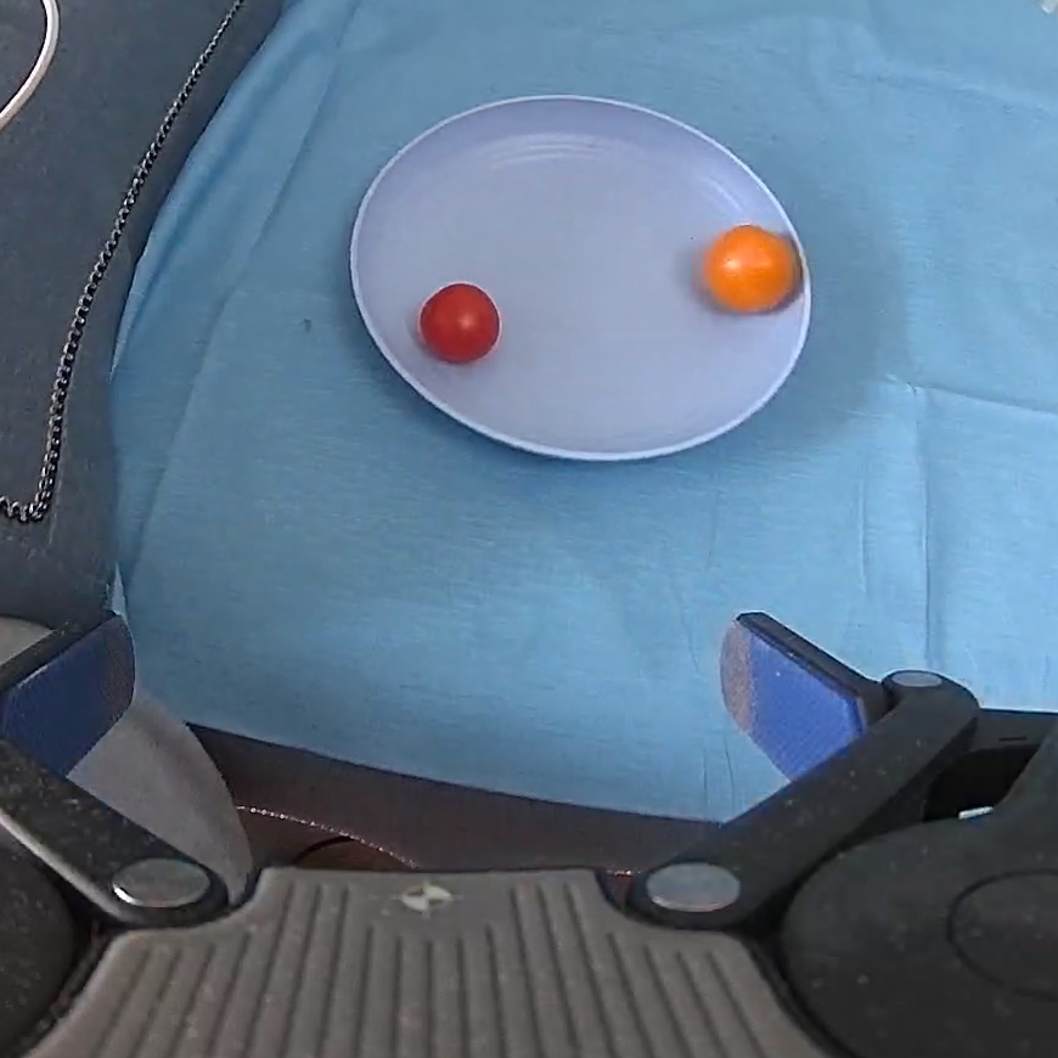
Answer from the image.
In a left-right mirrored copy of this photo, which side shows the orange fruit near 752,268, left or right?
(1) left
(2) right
(1) left

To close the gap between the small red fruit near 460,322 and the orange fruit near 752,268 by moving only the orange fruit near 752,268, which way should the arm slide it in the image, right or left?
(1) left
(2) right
(1) left

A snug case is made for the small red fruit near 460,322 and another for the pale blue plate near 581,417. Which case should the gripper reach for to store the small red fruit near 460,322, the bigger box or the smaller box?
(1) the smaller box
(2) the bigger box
(1) the smaller box

